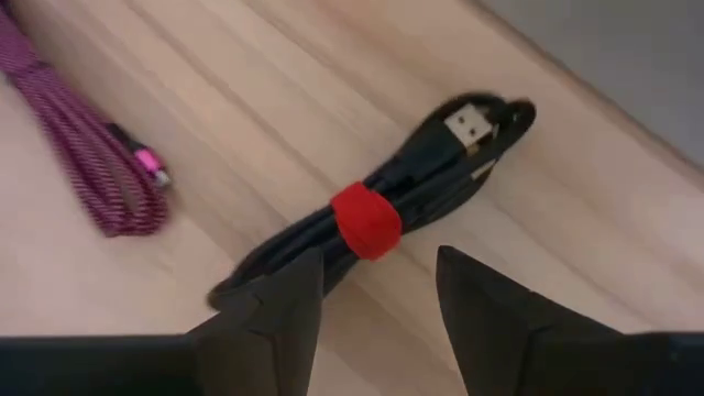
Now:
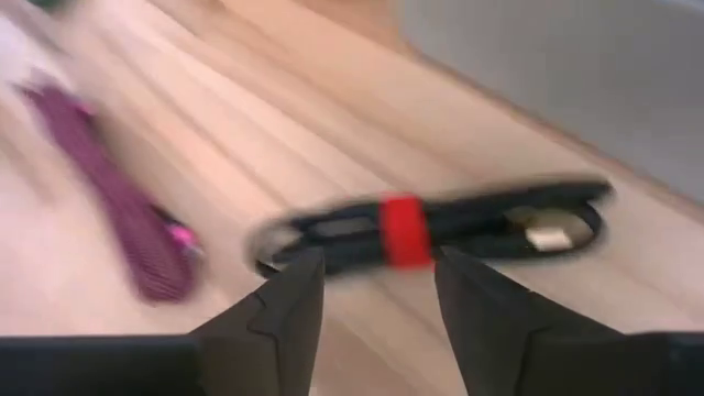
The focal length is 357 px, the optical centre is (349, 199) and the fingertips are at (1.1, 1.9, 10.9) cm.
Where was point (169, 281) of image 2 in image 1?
[135, 212]
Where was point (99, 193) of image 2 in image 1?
[31, 102]
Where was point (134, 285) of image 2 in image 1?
[90, 215]
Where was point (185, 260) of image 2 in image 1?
[152, 188]
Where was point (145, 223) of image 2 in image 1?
[106, 147]
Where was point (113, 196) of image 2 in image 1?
[55, 108]
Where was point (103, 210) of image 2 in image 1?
[43, 124]
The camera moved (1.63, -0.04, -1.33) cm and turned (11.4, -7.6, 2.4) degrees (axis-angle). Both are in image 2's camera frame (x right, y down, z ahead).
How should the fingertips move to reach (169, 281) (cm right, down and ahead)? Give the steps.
Same point in image 1: (135, 212)
Lens distortion: small
With the camera's turn undone = (135, 212) rotated by (-11.4, 7.6, -2.4) degrees = (192, 289)
Shift in x = 192 - 169 = 23 px
Pixels from centre = 192 - 349 = -157 px
Depth = (focal length × move right - pixels from centre × move ahead) / shift = (357 × 1.63 - (-157) × (-1.33)) / 23 = (581.91 - 208.81) / 23 = 373.1 / 23 = 16.2 cm
Right of the camera = (x - centre x) × depth / focal length = (169 - 349) × 16.2 / 357 = -8.2 cm
Down from the camera = (y - centre y) × depth / focal length = (281 - 199) × 16.2 / 357 = 3.7 cm
From the fingertips = (right, down, depth) - fingertips = (-8.2, 3.7, 16.2) - (1.1, 1.9, 10.9) = (-9.3, 1.8, 5.3) cm
Between the fingers? no
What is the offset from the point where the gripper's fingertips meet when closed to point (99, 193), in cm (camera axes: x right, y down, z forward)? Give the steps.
Same point in image 1: (31, 102)
Lens distortion: small
With the camera's turn undone = (31, 102) rotated by (-11.4, 7.6, -2.4) degrees = (113, 192)
Shift in x = 113 - 99 = 14 px
Pixels from centre = 113 - 349 = -236 px
Depth = (focal length × move right - pixels from centre × move ahead) / shift = (357 × 1.63 - (-236) × (-1.33)) / 14 = (581.91 - 313.88) / 14 = 268.03 / 14 = 19.1 cm
Right of the camera ≈ -13.6 cm
Down from the camera ≈ -0.4 cm
From the fingertips = (right, down, depth) - fingertips = (-13.6, -0.4, 19.1) - (1.1, 1.9, 10.9) = (-14.7, -2.3, 8.2) cm
Between the fingers? no
